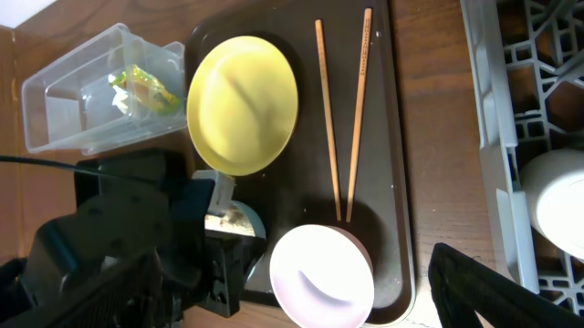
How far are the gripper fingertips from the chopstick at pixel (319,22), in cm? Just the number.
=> 32.7
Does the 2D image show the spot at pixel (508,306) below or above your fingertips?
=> below
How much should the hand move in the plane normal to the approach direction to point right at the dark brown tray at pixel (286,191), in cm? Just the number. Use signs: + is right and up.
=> -0.5, -12.2
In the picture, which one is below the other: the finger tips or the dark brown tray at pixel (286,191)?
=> the finger tips
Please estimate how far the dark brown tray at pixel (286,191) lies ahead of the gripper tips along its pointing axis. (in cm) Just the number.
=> 26.0
